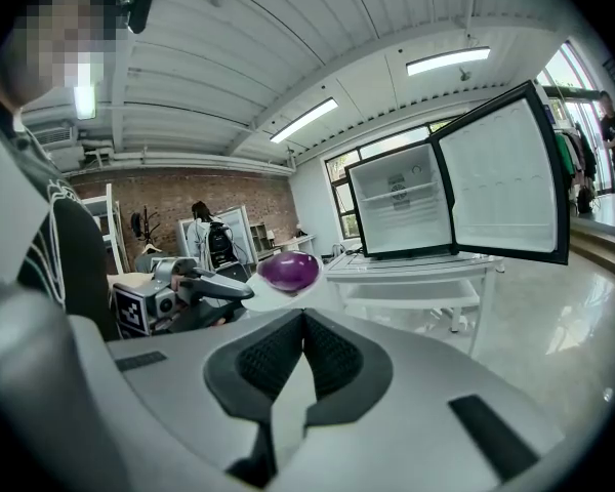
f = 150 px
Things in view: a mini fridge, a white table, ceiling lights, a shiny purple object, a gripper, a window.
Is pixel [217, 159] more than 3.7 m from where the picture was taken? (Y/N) N
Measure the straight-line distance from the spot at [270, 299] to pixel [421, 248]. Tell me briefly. About 0.54 m, straight-line.
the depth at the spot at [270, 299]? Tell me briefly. Estimated at 0.17 m.
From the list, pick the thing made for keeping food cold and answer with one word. Fridge
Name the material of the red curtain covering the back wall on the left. The back wall on the left isn't covered by a red curtain; it is bare brick.
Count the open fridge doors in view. Just one
